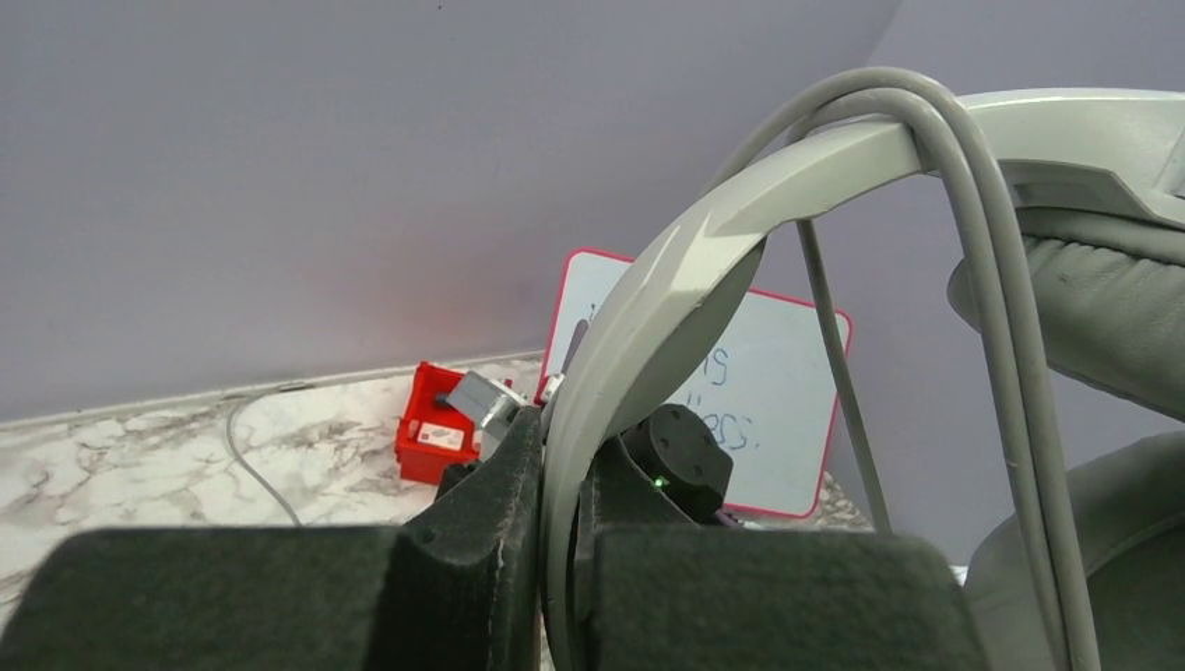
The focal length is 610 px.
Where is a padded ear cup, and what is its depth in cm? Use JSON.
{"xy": [1104, 259], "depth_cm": 10.3}
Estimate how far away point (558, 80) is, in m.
0.665
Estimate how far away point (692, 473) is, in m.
0.369
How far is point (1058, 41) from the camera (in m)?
0.662
